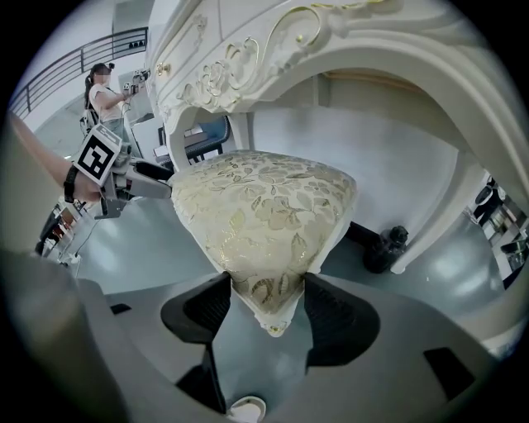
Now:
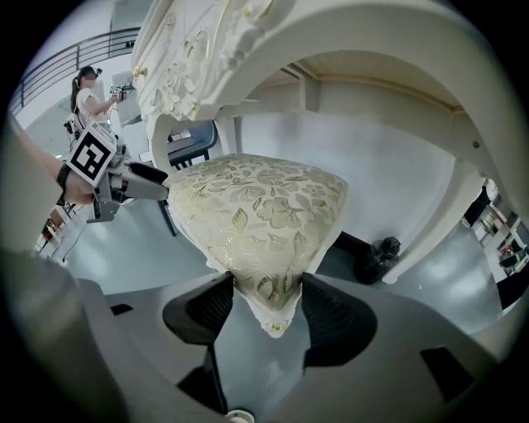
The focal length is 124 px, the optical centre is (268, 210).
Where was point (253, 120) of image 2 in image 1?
[264, 114]
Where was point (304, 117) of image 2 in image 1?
[315, 112]
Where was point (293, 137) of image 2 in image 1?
[304, 131]
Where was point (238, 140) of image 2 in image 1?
[251, 135]
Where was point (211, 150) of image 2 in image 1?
[224, 145]
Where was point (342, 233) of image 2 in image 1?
[353, 224]
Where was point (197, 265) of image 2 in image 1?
hidden
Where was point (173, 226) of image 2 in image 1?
hidden
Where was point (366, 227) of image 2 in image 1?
[375, 218]
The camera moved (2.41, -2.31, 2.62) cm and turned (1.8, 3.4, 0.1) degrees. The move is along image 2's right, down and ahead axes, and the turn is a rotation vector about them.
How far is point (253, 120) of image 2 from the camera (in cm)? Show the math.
In image 1: (264, 114)
Lens distortion: too large to triangulate
Depth ~ 50.1 cm
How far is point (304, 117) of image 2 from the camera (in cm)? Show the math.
In image 1: (315, 112)
Lens distortion: too large to triangulate
Depth ~ 36.3 cm
